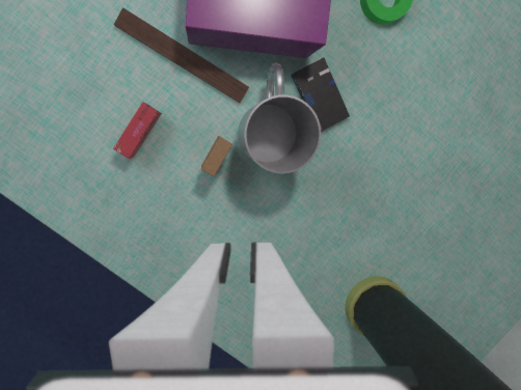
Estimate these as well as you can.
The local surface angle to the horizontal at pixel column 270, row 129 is 0°.
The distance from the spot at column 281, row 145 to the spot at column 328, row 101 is 8.4 cm.
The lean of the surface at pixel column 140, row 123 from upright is 90°.
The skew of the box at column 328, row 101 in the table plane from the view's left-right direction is 63°.
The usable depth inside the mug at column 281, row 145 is 10.2 cm.
